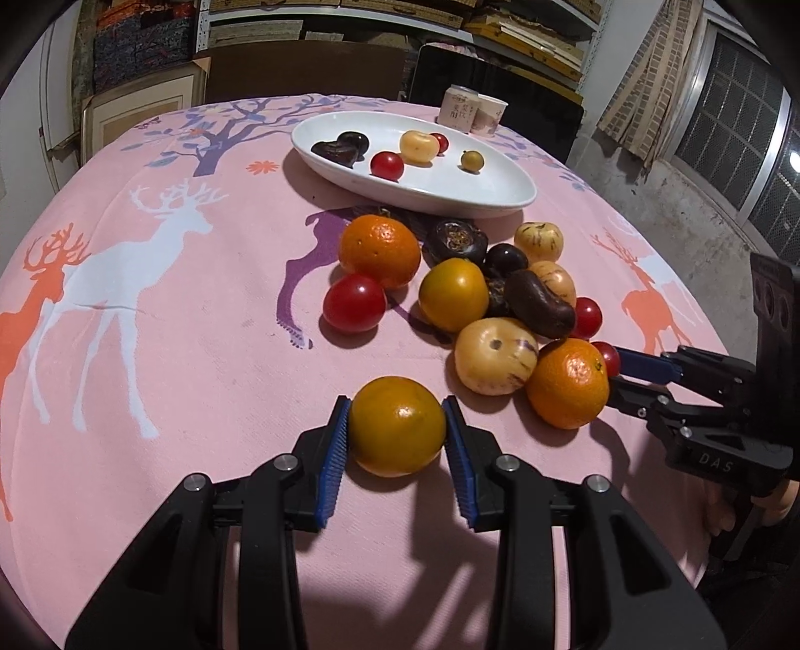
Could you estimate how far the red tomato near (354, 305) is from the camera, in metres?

0.140 metres.

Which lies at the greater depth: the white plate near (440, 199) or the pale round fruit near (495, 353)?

The white plate.

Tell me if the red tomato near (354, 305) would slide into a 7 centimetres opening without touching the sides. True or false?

True.

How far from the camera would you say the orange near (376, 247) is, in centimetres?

15.0 centimetres.

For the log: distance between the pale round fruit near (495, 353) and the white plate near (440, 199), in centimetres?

12.0 centimetres.

